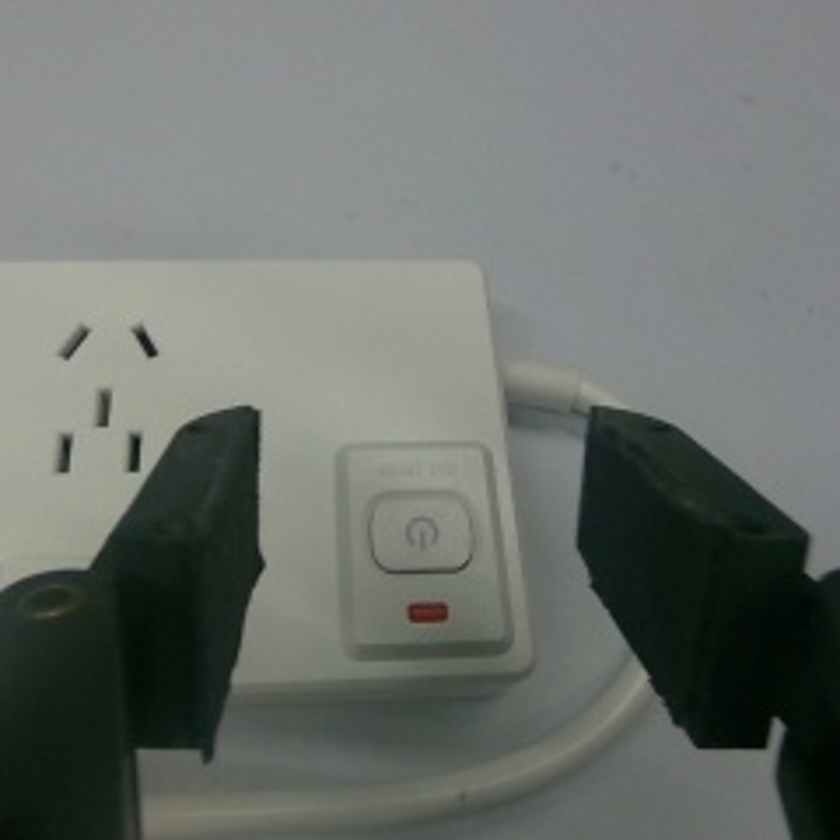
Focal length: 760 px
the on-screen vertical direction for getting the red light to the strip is up
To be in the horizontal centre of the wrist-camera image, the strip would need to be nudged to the right.
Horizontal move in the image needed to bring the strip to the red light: right.
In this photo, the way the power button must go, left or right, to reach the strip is left.
